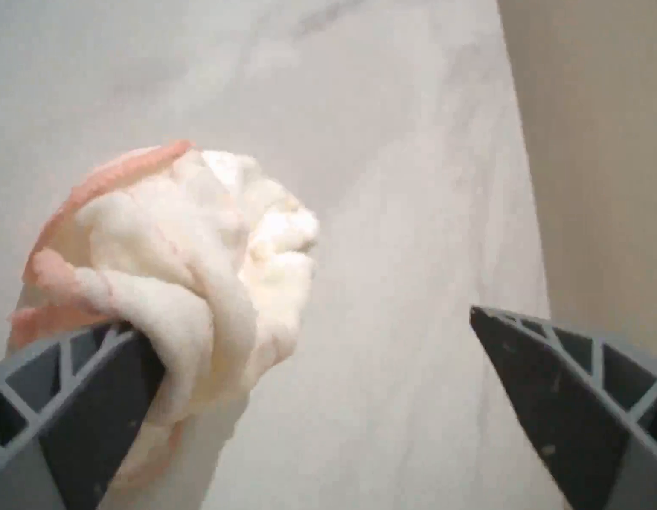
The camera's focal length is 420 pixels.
Tell me: point column 473, row 117 or point column 142, row 505, which is nearer the camera?
(1) point column 473, row 117
(2) point column 142, row 505
Answer: (2)
Tell me: point column 431, row 85 or point column 519, row 29, which is nearer the camera?
(1) point column 519, row 29
(2) point column 431, row 85
Answer: (2)
Tell me: point column 413, row 286 or point column 512, row 420, which is nearer the camera?
(1) point column 512, row 420
(2) point column 413, row 286
Answer: (2)
how far is point column 473, row 117 from point column 413, row 286 in real life
(1) 30 cm
(2) 15 cm
Answer: (1)
Looking at this photo, what's the depth of point column 81, row 416?
(1) 4 cm
(2) 7 cm
(3) 3 cm
(4) 2 cm
Answer: (2)
Quick check: how far is point column 431, row 85 from point column 81, row 416?
(1) 48 cm
(2) 26 cm
Answer: (1)
In the actual world, point column 512, row 420 is how far from point column 142, row 505?
(1) 52 cm
(2) 31 cm
(3) 87 cm
(4) 19 cm
Answer: (1)
